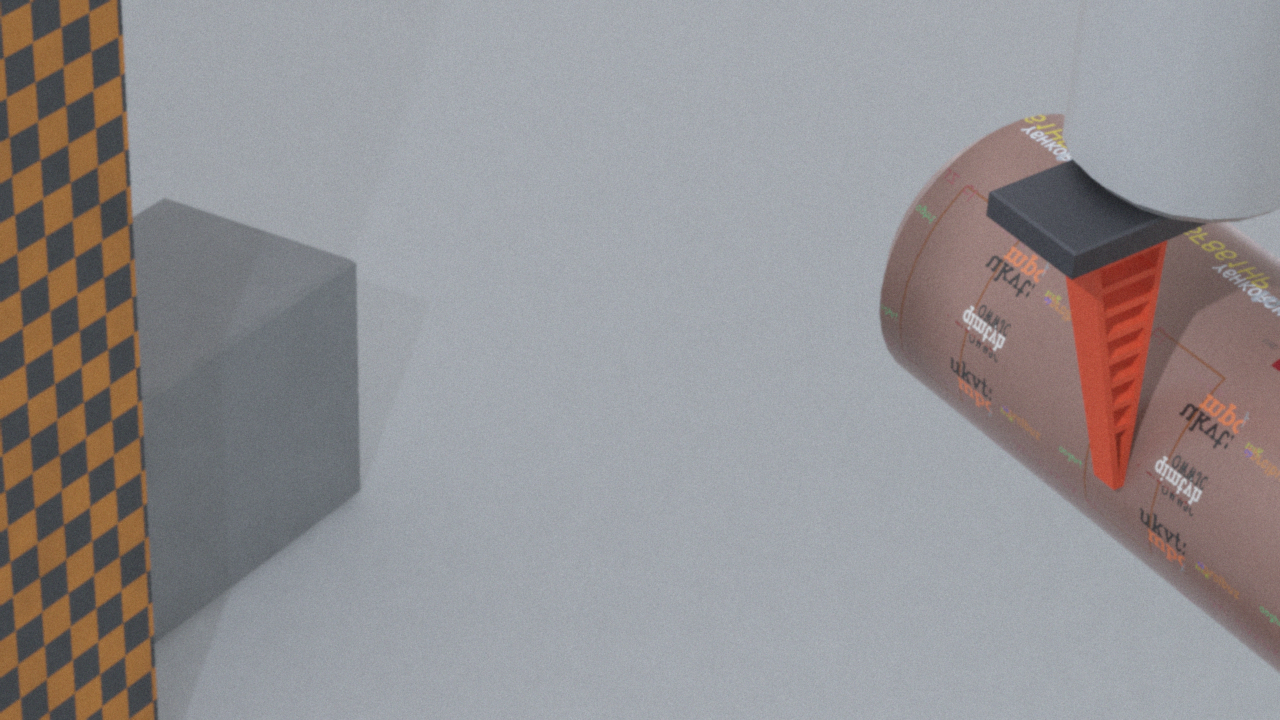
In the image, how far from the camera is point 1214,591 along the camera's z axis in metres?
0.692

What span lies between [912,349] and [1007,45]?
2.871 metres

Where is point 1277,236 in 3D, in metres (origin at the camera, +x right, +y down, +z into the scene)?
(0.555, -0.107, 3.259)

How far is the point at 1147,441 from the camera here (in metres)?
0.696

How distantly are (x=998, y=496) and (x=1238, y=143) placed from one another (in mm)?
2251

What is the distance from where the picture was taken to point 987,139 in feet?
2.437

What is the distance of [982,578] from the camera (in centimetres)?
277.6

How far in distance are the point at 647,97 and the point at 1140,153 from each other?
2.837 m

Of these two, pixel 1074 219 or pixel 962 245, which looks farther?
pixel 962 245

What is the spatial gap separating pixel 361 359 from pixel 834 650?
0.546m

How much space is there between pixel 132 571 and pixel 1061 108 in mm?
1315

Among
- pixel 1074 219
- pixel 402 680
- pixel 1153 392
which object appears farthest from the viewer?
pixel 402 680

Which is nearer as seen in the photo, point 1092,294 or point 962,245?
point 1092,294

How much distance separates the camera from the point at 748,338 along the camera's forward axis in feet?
10.111

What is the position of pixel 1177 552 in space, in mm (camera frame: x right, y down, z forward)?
(100, 36, 696)

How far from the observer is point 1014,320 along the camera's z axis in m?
0.721

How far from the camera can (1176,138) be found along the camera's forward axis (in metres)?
0.638

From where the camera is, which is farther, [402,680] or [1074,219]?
[402,680]

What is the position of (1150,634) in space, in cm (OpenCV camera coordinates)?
(37.0, 19.9, 271.6)

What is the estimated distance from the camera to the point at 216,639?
105.69 inches

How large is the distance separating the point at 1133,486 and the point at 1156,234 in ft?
0.218

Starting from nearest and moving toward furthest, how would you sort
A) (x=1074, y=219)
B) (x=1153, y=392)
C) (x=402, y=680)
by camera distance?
(x=1074, y=219)
(x=1153, y=392)
(x=402, y=680)

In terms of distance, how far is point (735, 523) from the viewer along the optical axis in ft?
9.300
